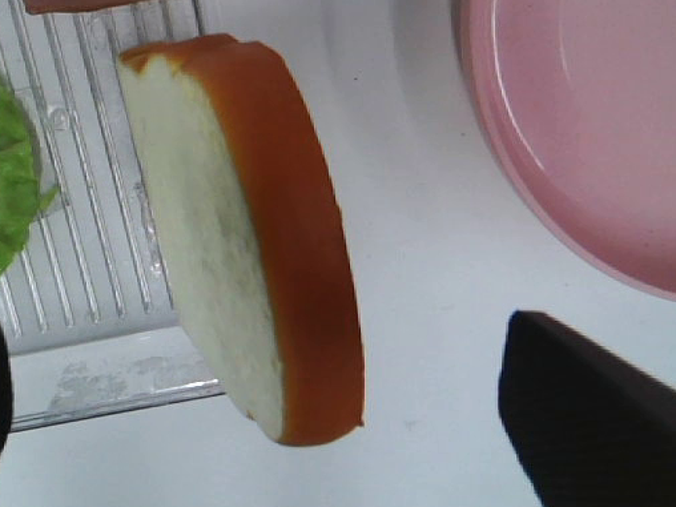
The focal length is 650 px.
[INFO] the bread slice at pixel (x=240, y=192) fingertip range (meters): 0.032
